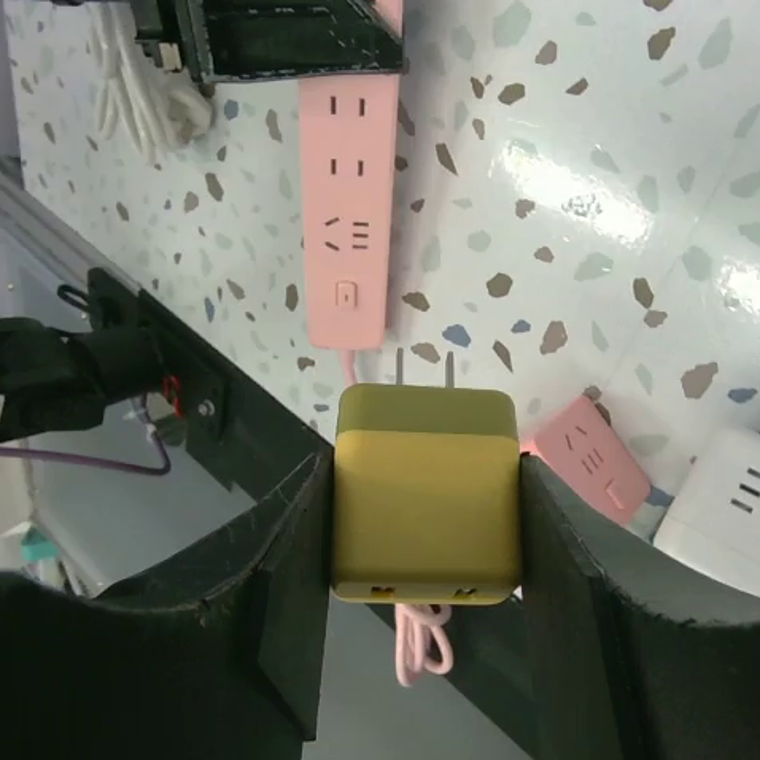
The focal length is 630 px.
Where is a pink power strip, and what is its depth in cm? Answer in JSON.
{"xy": [348, 112], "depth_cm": 28.0}
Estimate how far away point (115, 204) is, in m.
0.52
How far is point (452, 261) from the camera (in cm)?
33.8
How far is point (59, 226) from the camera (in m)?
0.60
